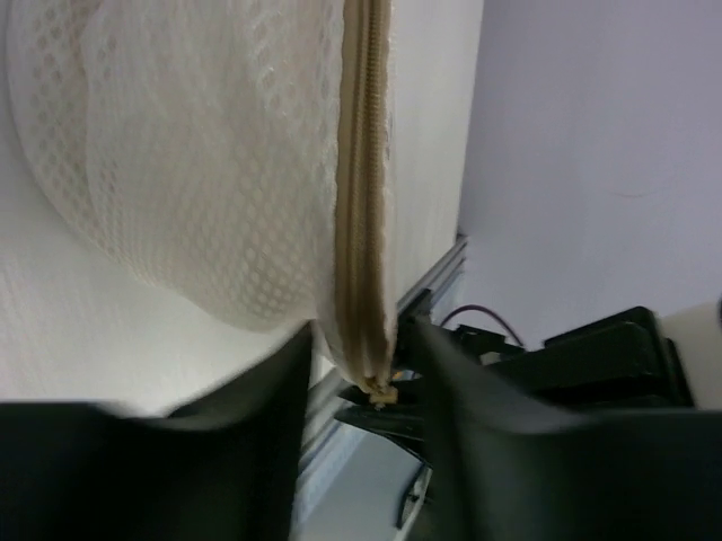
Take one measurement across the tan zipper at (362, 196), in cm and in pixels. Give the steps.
Real size ≈ 1.2 cm
Endpoints: (337, 196), (382, 196)
Size in the image = 382 - 337 = 45 px
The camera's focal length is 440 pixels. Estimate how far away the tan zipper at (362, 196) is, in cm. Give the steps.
Depth = focal length · real size / size in the image = 440 · 1.2 / 45 = 11.7 cm
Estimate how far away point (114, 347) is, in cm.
19.8
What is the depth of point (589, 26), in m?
0.59
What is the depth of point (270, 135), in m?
0.12
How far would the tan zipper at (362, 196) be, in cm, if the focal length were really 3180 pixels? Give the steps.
Depth = focal length · real size / size in the image = 3180 · 1.2 / 45 = 84.8 cm
